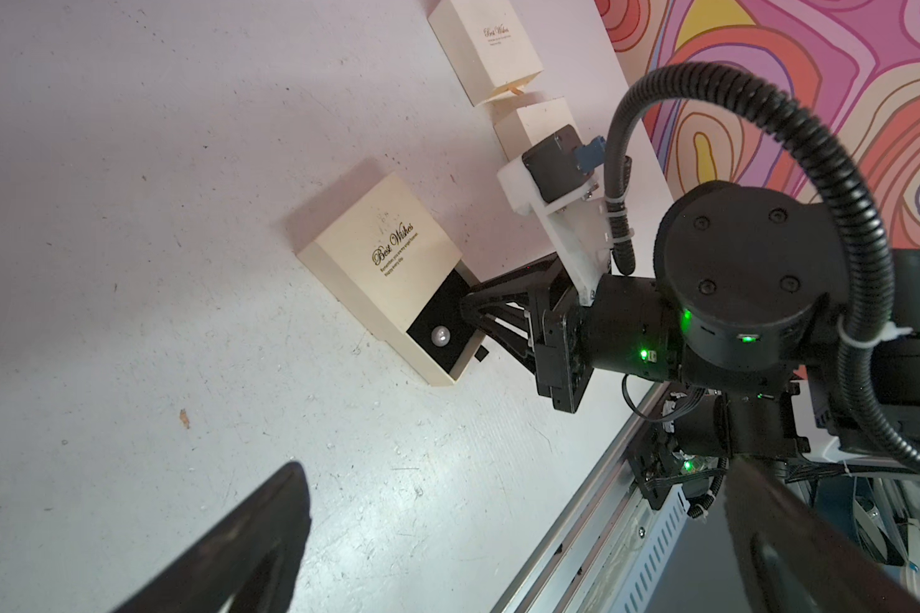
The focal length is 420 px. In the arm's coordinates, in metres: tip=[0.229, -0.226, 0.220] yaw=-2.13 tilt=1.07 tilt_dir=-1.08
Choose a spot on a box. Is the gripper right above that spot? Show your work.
Box: pixel (478, 27)
Spot straight below the gripper: (268, 458)
Gap right in the image ≈ 0.101 m
Gap up in the image ≈ 0.350 m
Image right, in the arm's axes = (cos(yaw), sin(yaw)) = (cos(-2.13), sin(-2.13)) = (-0.531, -0.848)
Image up, in the arm's axes = (-sin(yaw), cos(yaw)) = (0.848, -0.531)
Move = gap right × image right + gap up × image up = 0.101 × (-0.531, -0.848) + 0.350 × (0.848, -0.531) = (0.243, -0.271) m
New position = tip + move = (0.229, -0.226) + (0.243, -0.271) = (0.472, -0.497) m
Length of the move = √(0.243² + (-0.271)²) = 0.364 m
Lined up (within 0.02 m)? 0.364 ≥ 0.02, so no
